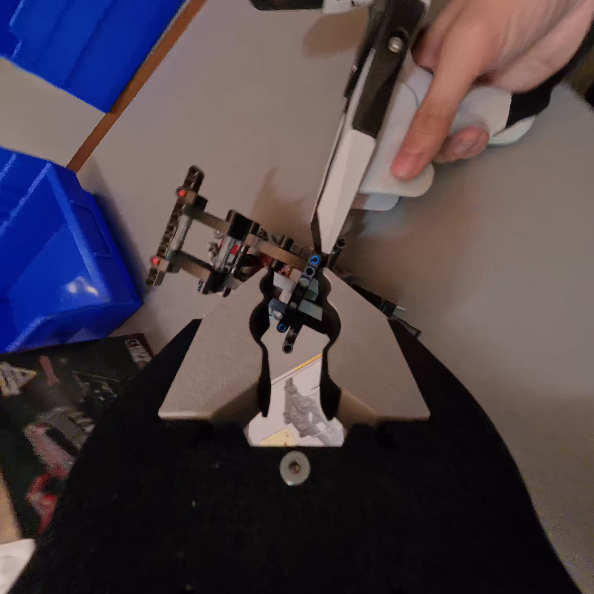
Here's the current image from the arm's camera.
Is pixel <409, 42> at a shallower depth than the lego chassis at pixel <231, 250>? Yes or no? yes
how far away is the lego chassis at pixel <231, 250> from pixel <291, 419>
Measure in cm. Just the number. 17.4
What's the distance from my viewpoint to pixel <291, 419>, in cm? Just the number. 24.4
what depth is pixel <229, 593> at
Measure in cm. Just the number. 3.6
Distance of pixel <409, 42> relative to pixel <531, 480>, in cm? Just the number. 28.3
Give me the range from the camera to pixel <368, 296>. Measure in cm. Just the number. 16.2
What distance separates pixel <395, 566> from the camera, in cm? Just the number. 3.9
